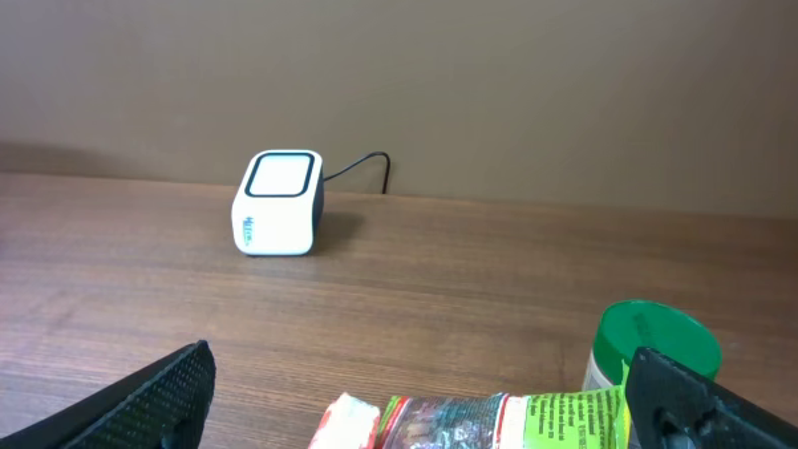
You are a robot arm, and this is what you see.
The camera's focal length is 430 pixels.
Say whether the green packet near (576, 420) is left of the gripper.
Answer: no
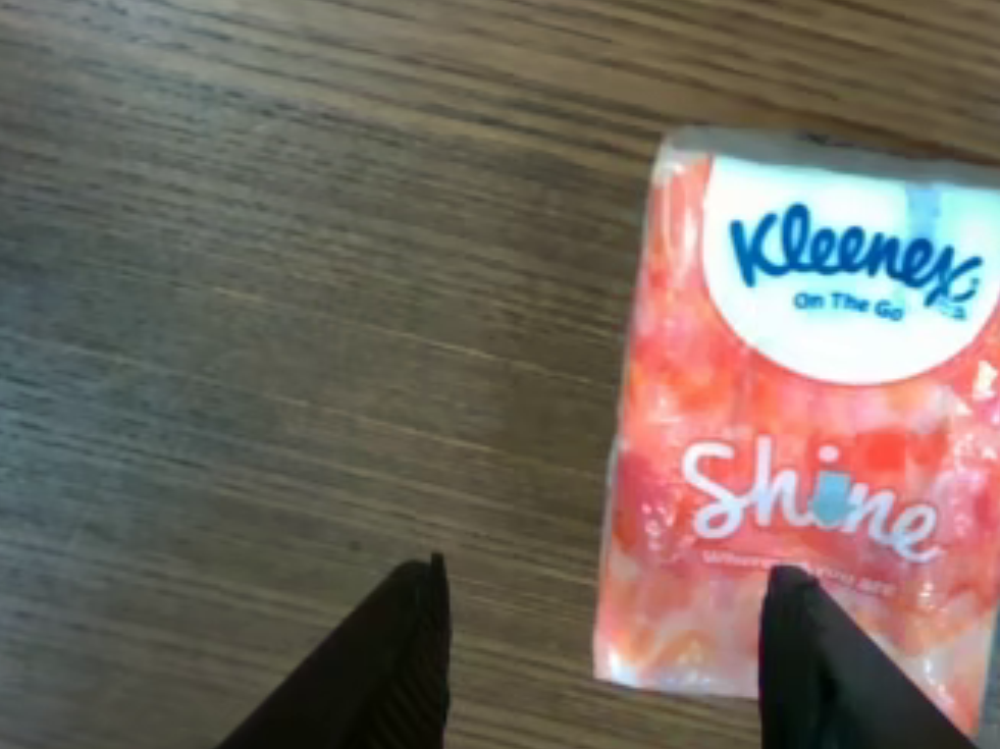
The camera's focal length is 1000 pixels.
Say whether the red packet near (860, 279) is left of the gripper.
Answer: no
